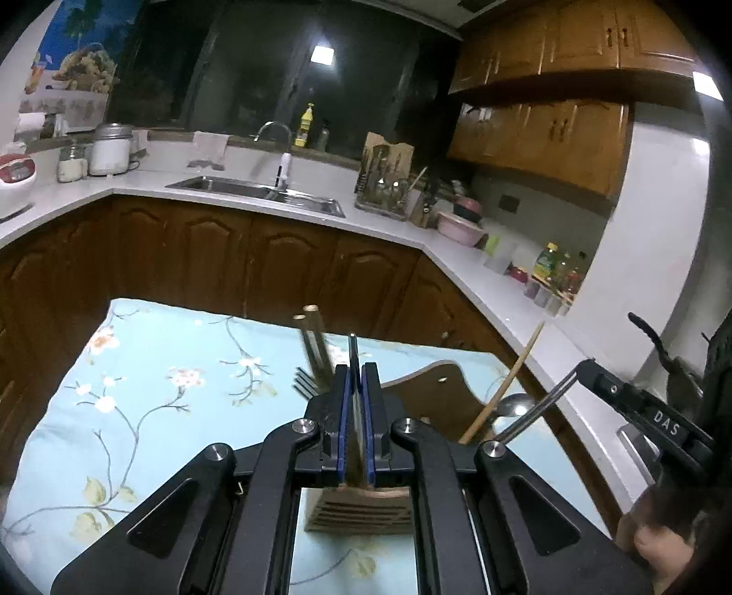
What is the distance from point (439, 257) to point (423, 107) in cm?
117.4

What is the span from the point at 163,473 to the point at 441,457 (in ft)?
0.921

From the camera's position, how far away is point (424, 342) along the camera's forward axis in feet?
3.409

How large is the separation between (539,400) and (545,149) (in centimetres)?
93.4

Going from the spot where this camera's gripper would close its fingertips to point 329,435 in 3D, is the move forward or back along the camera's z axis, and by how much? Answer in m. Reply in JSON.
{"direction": "back", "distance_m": 0.051}

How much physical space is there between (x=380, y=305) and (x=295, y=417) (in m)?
1.017

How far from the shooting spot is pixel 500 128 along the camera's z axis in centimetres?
106.7

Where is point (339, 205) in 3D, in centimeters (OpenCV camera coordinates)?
(-6.9, -49.1, 140.4)

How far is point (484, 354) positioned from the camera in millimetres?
581

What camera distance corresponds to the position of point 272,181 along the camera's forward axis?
4.772 feet

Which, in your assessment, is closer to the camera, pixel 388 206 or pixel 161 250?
pixel 161 250

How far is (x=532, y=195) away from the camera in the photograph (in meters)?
1.193

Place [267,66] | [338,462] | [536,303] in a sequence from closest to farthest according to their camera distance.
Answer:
[338,462]
[536,303]
[267,66]

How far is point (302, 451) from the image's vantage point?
73mm

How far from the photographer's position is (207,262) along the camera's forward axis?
1082mm

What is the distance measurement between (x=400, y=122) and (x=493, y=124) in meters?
0.616

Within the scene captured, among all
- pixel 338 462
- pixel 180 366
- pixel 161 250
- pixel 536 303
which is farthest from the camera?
pixel 161 250

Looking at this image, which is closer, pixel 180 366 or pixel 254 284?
pixel 180 366

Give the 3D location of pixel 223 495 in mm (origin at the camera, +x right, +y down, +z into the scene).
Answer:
(-33, 50, 54)

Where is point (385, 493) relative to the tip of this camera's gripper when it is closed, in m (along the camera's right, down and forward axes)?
(0.022, 0.095, 0.027)

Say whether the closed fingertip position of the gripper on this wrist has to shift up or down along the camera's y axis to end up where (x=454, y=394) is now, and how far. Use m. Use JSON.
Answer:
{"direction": "down", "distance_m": 0.037}

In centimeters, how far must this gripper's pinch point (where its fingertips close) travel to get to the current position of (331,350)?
32.8

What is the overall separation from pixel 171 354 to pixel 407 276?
3.482 ft

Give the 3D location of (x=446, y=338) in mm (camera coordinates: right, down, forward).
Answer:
(312, 123, 894)

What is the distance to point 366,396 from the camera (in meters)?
0.100

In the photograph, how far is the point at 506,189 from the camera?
1405mm
